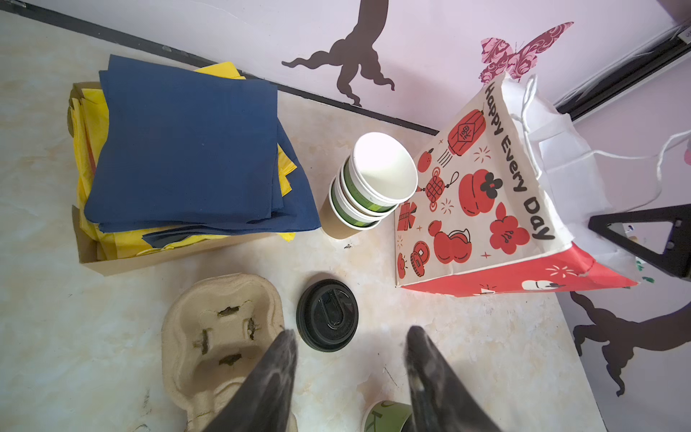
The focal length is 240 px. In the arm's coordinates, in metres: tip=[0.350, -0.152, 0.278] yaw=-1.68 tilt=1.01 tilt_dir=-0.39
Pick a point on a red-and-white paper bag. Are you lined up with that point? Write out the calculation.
Red-and-white paper bag: pixel (466, 224)
Going straight down, the gripper lands at: (263, 343)
Offset right in the image ≈ 0.201 m
Offset up in the image ≈ 0.121 m
Image right, in the arm's axes = (cos(yaw), sin(yaw)) = (cos(-1.68), sin(-1.68)) = (-0.109, -0.994)
Image up, in the arm's axes = (-sin(yaw), cos(yaw)) = (0.994, -0.109)
Move = offset right × image right + offset up × image up = 0.201 × (-0.109, -0.994) + 0.121 × (0.994, -0.109) = (0.098, -0.213) m
Target = tip + move = (0.350, -0.152) + (0.098, -0.213) = (0.448, -0.365) m
Distance to move = √(0.098² + (-0.213)²) = 0.234 m
Lined up (within 0.02 m)? 0.234 ≥ 0.02, so no
